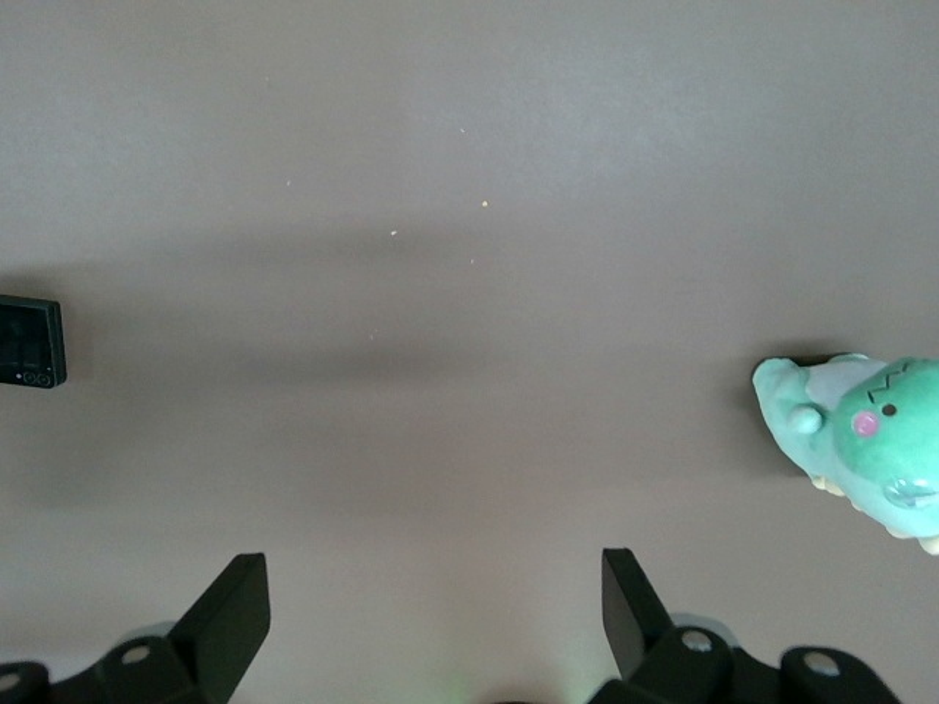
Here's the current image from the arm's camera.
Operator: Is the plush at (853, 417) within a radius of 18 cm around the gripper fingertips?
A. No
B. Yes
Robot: A
